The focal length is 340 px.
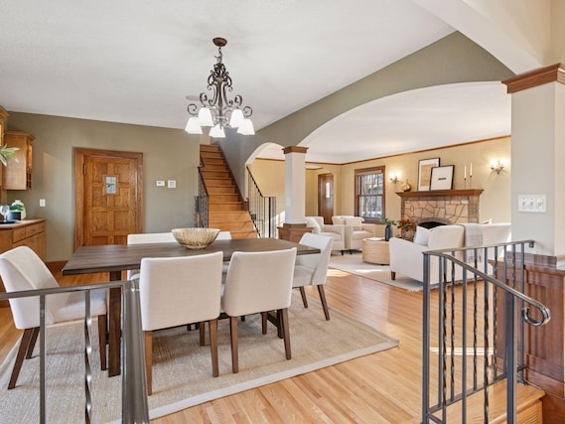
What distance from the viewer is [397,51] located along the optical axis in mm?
3037

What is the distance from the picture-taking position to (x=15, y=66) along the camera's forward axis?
11.2 ft

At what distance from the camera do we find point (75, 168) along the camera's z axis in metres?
5.61

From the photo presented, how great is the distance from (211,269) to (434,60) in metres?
2.54

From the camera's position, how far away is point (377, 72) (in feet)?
11.4

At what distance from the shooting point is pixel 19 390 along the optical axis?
2.09 meters

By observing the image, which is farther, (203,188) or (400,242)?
(203,188)

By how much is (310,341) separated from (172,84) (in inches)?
126

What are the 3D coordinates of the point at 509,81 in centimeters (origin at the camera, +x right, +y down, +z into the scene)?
(156, -89, 229)

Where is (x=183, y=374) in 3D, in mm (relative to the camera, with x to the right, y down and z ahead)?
(-672, 1102, 2284)

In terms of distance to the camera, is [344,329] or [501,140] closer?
[344,329]

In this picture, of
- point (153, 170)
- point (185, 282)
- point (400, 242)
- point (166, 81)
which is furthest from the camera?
point (153, 170)

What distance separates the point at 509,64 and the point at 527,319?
5.54 ft

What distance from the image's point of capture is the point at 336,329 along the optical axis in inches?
121

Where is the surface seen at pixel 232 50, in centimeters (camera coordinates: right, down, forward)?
(-45, -146, 304)

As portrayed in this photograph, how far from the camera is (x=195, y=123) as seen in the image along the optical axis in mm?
2936

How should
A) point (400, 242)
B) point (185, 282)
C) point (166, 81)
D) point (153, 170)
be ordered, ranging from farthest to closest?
point (153, 170) > point (400, 242) > point (166, 81) > point (185, 282)

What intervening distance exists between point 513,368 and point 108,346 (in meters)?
2.31

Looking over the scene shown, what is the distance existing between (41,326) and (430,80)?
314cm

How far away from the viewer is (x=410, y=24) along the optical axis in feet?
8.51

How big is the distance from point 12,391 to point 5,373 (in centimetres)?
30

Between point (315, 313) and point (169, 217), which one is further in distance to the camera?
point (169, 217)

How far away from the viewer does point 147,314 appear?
205 centimetres
